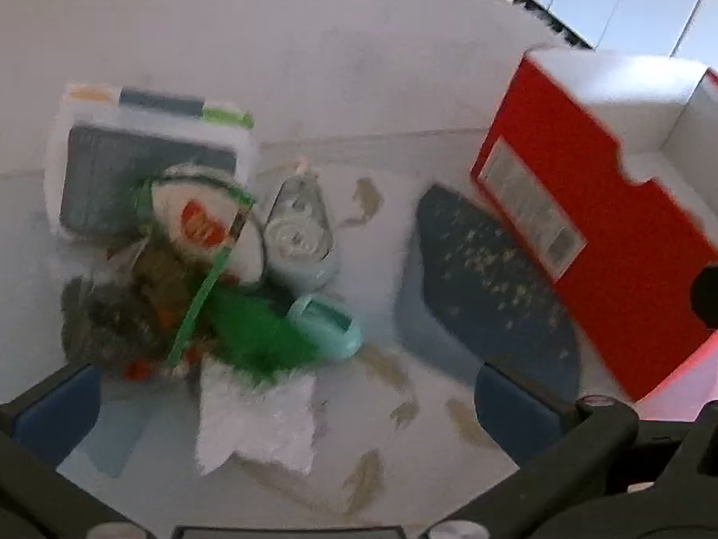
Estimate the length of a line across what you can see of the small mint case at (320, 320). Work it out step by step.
Physical span ≈ 4.0 cm
Opposite edges: (299, 297), (353, 356)
Span in the image = √((353 − 299)² + (356 − 297)²) = 80 px
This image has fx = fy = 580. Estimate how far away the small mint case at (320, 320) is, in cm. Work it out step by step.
Depth = focal length × physical span / span in the image = 580 × 4.0 / 80 = 29.0 cm
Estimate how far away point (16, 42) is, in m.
0.444
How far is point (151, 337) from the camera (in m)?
0.245
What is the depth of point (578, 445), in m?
0.079
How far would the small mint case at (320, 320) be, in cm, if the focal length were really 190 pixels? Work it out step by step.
Depth = focal length × physical span / span in the image = 190 × 4.0 / 80 = 9.5 cm
